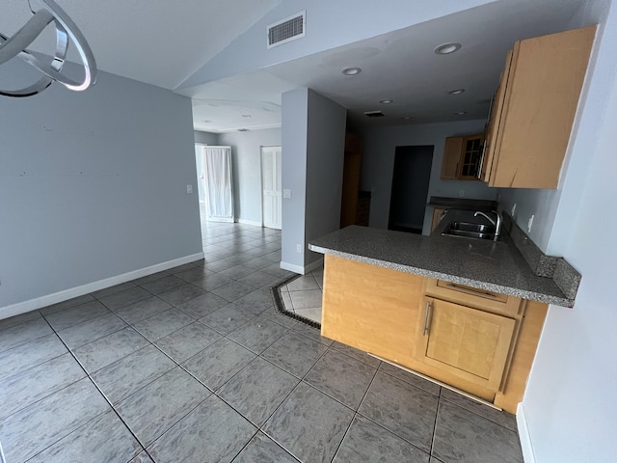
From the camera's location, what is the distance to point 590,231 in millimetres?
1059

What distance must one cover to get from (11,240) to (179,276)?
5.11 feet

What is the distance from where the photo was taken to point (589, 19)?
1.26 meters

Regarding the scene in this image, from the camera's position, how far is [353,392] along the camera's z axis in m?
1.63

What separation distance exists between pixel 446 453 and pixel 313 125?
3154 millimetres

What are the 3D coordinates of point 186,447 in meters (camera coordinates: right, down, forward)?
(-0.63, 1.12, 1.28)

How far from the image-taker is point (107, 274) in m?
2.99

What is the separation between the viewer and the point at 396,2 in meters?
1.63

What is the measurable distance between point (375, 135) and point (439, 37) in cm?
387

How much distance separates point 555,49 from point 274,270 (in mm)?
3289

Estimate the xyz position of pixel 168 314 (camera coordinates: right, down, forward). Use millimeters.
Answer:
(-1386, 824, 2447)

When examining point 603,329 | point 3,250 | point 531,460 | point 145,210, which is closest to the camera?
point 603,329

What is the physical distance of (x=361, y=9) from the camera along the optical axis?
1.75 m

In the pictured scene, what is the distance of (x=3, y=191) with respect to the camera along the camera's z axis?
87.3 inches

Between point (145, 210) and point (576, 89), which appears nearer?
point (576, 89)

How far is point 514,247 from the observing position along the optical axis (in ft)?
6.28

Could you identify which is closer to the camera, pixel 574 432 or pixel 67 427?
pixel 574 432

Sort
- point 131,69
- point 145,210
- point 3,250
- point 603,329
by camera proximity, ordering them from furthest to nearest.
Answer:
1. point 145,210
2. point 131,69
3. point 3,250
4. point 603,329

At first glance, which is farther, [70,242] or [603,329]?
[70,242]

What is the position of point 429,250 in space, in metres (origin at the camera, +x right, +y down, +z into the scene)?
(0.85, 0.13, 1.74)

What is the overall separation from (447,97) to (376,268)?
265 centimetres

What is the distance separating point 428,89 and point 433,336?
104 inches

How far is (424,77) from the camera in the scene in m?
2.46
